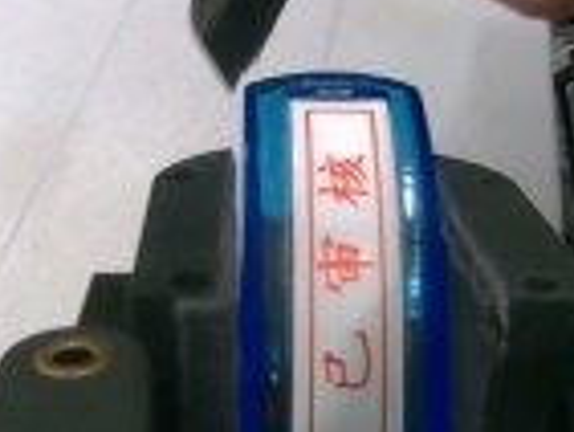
Question: What distance separates point (323, 344) from point (54, 299), in meters?
Answer: 0.21

Question: How far is the blue plastic stamp at (339, 315) from where the picture was taken, in meters?
Answer: 0.10

Question: Can you tell how far point (506, 75) is from the camera, in meters?
Answer: 0.42

Question: What depth does the camera see point (185, 38) at, in meters?
Answer: 0.40

Question: Checking: how far is point (523, 376) from the blue plastic stamp at (339, 315), in meters?
Answer: 0.02

Question: How far does the camera sit from point (323, 344), in meters?
Answer: 0.10

Question: Guess how far point (462, 364) is from the lens. Use meters.
Answer: 0.09

Question: What distance is point (234, 120) from the camera at, in meters?
Answer: 0.37

